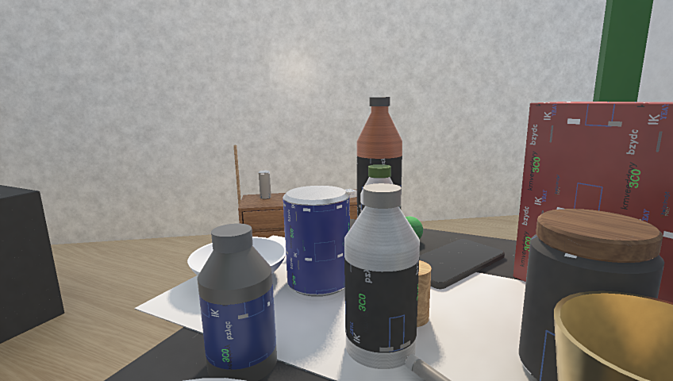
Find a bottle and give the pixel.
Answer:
(381,281)

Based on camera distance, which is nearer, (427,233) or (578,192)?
(578,192)

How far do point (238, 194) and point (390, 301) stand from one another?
8.696 ft

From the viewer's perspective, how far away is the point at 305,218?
402 millimetres

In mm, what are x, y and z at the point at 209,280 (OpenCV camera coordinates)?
(-92, 65, 281)

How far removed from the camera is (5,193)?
166.3 cm

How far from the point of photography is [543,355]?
0.921 ft

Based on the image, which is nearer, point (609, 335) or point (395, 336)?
point (609, 335)

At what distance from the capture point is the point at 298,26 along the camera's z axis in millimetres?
2634

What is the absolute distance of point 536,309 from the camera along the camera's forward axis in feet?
0.930

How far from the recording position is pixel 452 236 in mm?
600

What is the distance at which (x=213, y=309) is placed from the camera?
0.282 m

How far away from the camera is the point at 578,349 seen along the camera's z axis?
0.620 feet

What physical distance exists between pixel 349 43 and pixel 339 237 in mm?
2534

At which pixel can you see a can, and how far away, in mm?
(316,238), 405 mm

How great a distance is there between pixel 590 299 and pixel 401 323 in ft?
0.424

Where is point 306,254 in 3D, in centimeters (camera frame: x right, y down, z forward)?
(-3.2, 6.8, 41.1)

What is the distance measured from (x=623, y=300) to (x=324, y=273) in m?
0.260

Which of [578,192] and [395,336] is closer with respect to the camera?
[395,336]

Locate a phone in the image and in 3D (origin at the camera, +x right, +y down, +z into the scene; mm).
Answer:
(459, 261), at (155, 90, 489)
